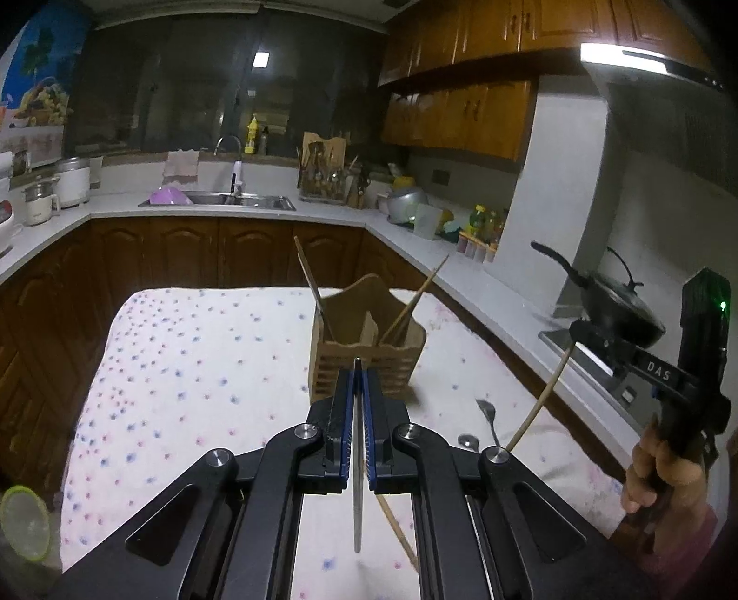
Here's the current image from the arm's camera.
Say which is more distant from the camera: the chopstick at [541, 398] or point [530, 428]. Point [530, 428]
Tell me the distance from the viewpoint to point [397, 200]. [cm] ~145.2 cm
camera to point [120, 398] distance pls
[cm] ~27.6 cm
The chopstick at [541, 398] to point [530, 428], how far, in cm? ~29.8 cm
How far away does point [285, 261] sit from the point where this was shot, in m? ~1.355 m
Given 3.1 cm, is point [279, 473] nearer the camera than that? Nope
